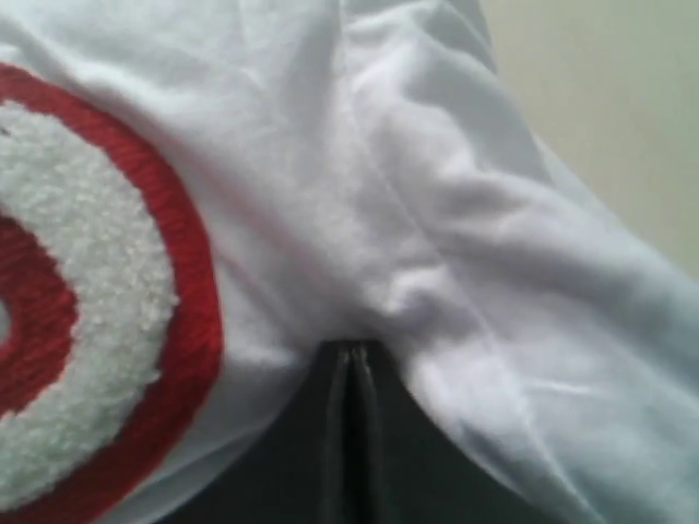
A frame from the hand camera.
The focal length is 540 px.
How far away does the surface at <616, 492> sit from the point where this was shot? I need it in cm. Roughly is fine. About 10 centimeters.
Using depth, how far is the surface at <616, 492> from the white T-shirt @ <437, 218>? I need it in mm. About 63 millimeters.
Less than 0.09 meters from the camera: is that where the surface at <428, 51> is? No.
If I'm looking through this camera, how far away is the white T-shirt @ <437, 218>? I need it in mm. About 117 millimeters.
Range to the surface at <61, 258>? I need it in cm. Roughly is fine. About 11 centimeters.
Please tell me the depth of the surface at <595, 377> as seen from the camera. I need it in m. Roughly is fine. About 0.11 meters.
